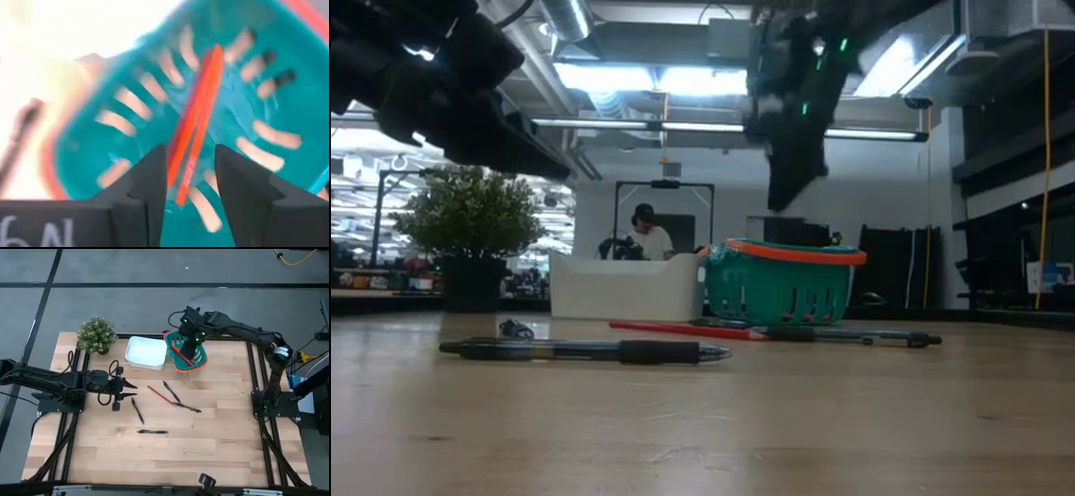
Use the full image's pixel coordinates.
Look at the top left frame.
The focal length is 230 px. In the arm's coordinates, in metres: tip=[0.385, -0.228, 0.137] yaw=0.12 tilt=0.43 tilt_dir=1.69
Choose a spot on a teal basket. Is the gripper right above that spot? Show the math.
Teal basket: pixel (305, 101)
Where the gripper would land: (176, 147)
Offset right in the picture ≈ 0.117 m
Offset up in the picture ≈ 0.043 m
Picture right, in the arm's axes = (cos(yaw), sin(yaw)) = (cos(0.12), sin(0.12)) = (0.993, 0.120)
Picture up, in the arm's axes = (-sin(yaw), cos(yaw)) = (-0.120, 0.993)
Move = offset right * picture right + offset up * picture up = 0.117 * (0.993, 0.120) + 0.043 * (-0.120, 0.993) = (0.111, 0.057) m
New position = tip + move = (0.385, -0.228) + (0.111, 0.057) = (0.496, -0.171) m
Distance to move = sqrt(0.111^2 + 0.057^2) = 0.125 m
Lined up (within 0.02 m)? 0.125 >= 0.02, so no
